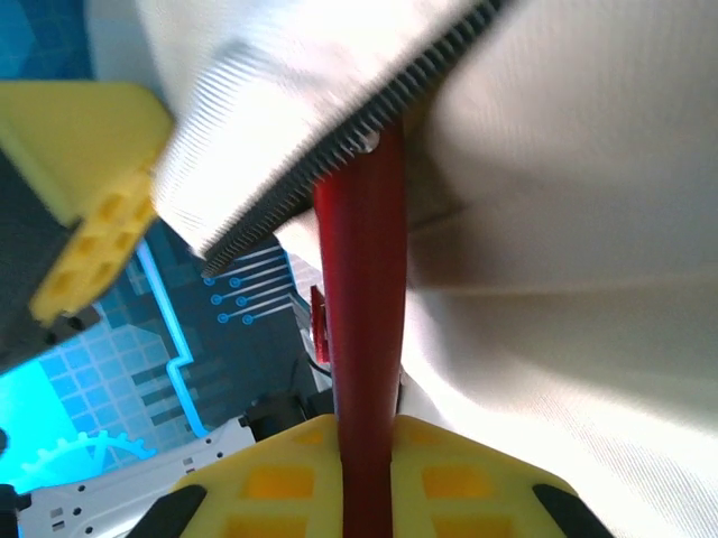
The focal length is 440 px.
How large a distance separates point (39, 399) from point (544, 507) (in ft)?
2.62

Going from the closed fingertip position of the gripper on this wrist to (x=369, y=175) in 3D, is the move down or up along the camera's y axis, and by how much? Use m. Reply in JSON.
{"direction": "up", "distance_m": 0.051}

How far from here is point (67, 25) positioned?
1.925 ft

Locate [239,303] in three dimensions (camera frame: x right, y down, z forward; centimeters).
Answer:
(-21.3, 5.2, 77.1)

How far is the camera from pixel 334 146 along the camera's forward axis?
2.79 inches

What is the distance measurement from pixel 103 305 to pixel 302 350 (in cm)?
34.6

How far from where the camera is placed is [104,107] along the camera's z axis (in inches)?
4.12

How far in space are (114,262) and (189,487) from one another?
0.301 ft

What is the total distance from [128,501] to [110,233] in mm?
371

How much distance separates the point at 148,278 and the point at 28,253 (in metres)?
0.66

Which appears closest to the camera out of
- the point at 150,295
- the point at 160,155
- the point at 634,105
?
the point at 634,105

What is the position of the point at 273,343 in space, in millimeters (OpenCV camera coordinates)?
(-162, 130, 815)

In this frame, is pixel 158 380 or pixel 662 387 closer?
pixel 662 387

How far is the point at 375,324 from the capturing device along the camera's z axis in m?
0.07

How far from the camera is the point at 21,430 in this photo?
0.65 meters

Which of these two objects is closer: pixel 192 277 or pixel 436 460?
pixel 436 460

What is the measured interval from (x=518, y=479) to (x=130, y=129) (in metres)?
0.11

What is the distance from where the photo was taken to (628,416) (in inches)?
3.78

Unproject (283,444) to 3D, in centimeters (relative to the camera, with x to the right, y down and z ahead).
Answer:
(-1.4, 3.0, 7.7)

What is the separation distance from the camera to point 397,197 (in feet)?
0.25

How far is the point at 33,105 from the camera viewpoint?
94mm

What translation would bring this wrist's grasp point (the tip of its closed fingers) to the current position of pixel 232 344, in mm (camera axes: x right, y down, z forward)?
(-230, 92, 690)

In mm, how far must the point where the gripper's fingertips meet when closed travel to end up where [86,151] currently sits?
89

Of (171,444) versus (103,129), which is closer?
(103,129)

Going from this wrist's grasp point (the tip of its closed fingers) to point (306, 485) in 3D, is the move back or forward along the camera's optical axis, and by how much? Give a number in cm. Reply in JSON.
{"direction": "back", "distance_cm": 2.4}

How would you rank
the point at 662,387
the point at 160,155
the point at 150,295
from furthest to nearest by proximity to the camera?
1. the point at 150,295
2. the point at 160,155
3. the point at 662,387

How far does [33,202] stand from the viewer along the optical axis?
0.304 feet
